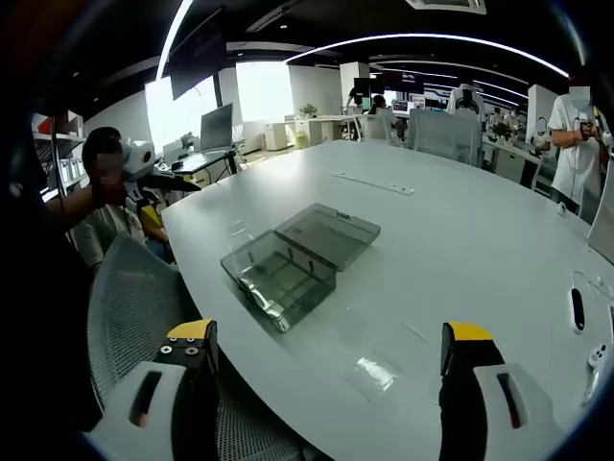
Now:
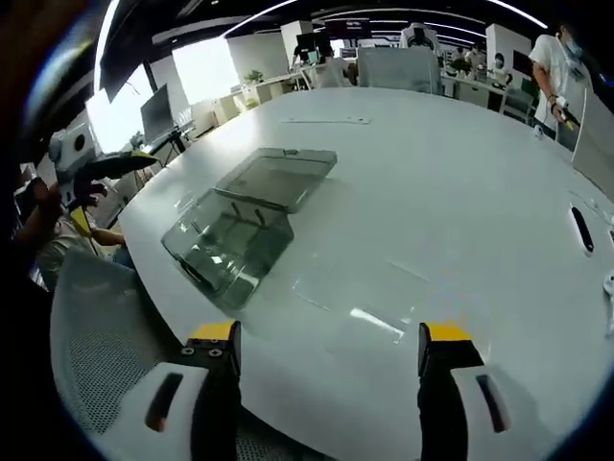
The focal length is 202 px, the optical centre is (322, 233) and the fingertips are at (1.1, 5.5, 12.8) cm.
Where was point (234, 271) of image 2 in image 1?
[284, 305]
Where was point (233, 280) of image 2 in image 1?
[283, 312]
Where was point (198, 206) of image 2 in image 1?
[256, 242]
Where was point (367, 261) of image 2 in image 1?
[388, 319]
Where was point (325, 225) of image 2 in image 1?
[362, 284]
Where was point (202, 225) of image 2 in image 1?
[257, 257]
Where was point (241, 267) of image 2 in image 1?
[291, 304]
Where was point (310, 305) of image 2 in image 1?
[339, 343]
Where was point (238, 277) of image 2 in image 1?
[288, 310]
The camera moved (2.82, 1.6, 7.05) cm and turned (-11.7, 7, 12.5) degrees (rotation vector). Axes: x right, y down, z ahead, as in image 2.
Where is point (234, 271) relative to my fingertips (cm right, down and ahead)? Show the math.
Match in image 1: (284, 305)
Lens distortion: too large to triangulate
Estimated depth ≈ 16.6 cm
Right of the camera ≈ -7.9 cm
Down from the camera ≈ 3.4 cm
Offset = (right, down, depth) - fingertips = (-7.9, 3.4, 16.6) - (1.1, 5.5, 12.8) = (-9.0, -2.1, 3.8) cm
Between the fingers? no
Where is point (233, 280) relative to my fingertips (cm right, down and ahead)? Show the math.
Match in image 1: (283, 312)
Lens distortion: too large to triangulate
Estimated depth ≈ 16.7 cm
Right of the camera ≈ -8.1 cm
Down from the camera ≈ 4.3 cm
Offset = (right, down, depth) - fingertips = (-8.1, 4.3, 16.7) - (1.1, 5.5, 12.8) = (-9.2, -1.2, 3.9) cm
Between the fingers? no
